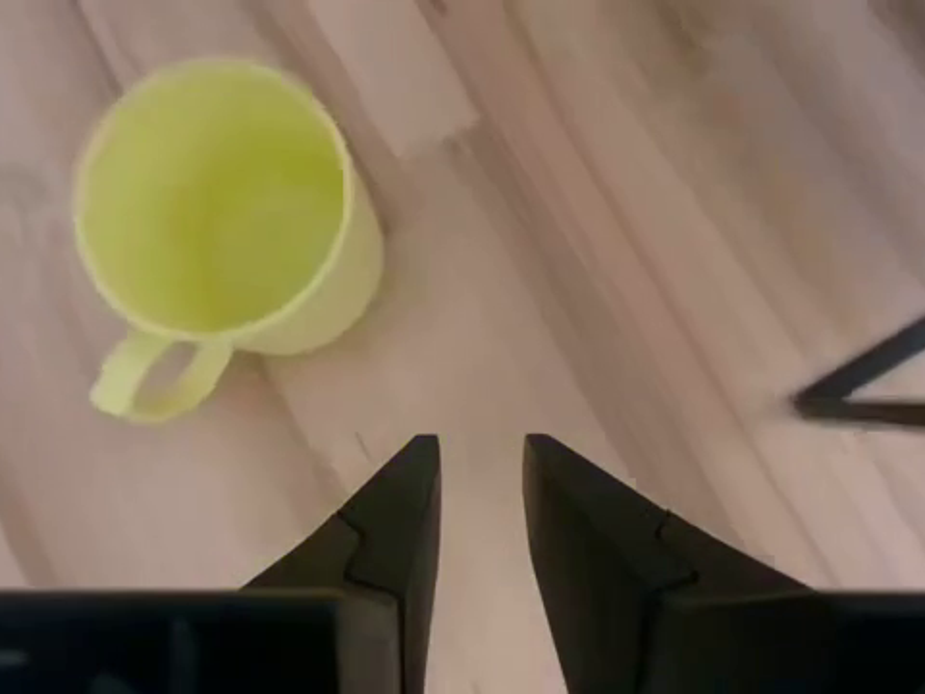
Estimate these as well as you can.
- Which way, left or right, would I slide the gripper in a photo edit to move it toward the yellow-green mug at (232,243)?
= left
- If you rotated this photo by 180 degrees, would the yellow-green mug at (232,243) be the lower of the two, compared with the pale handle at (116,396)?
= yes
